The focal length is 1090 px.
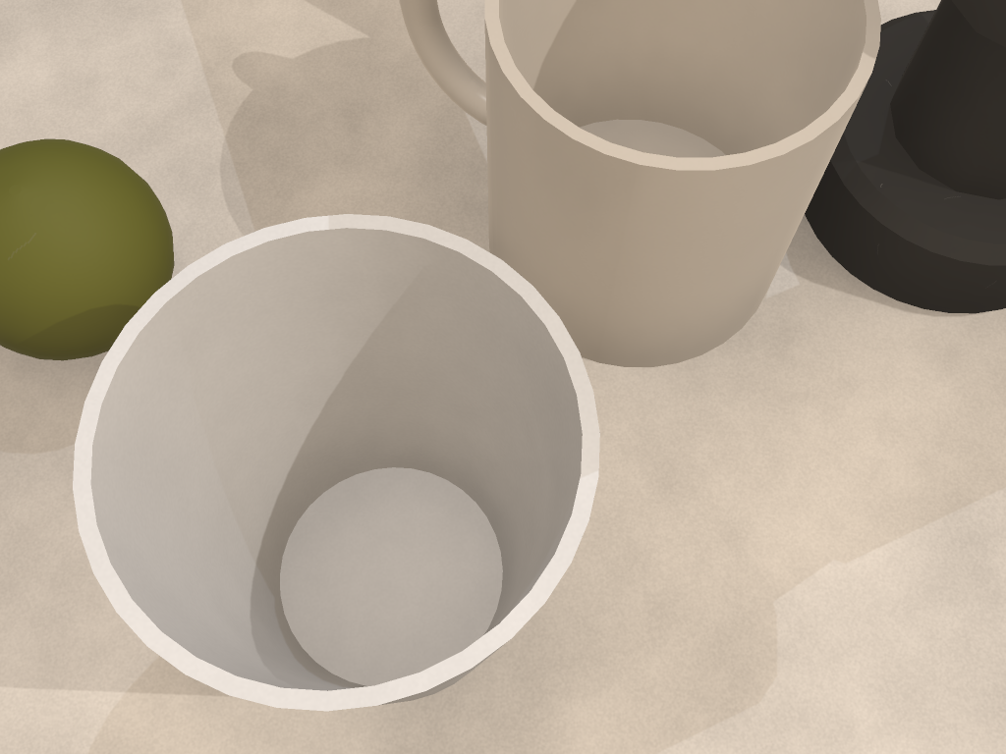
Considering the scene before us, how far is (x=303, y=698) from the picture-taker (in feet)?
0.547

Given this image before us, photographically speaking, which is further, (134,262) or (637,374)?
(637,374)

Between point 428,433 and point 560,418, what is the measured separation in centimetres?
7.2

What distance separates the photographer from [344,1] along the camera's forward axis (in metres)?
0.352

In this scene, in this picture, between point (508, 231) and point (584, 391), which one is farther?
point (508, 231)

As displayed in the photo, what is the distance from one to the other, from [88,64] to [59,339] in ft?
0.386

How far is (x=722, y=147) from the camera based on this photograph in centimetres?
32.2

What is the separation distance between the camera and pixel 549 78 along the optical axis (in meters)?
0.297

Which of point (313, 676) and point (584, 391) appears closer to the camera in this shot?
point (584, 391)

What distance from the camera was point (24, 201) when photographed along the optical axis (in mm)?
255

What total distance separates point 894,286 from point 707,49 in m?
0.082

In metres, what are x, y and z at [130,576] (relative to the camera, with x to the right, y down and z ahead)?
(-0.062, 0.033, 0.180)

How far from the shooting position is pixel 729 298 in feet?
0.895

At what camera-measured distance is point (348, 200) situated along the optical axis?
12.66 inches

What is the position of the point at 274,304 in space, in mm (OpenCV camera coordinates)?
(-45, -14, 214)

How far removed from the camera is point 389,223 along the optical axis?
0.200 m

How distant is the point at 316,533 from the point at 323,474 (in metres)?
0.016
